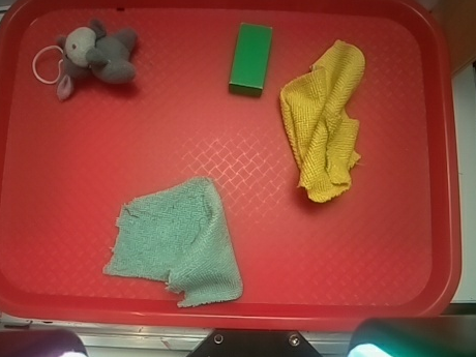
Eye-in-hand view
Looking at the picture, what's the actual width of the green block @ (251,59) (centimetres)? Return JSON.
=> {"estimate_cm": 3.1}
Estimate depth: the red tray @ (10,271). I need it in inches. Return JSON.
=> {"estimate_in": 11.6}
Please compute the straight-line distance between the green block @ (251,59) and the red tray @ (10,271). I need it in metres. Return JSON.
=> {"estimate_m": 0.283}
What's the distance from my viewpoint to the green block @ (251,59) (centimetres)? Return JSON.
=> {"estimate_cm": 29.6}
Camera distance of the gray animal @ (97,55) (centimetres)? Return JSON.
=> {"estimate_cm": 26.3}
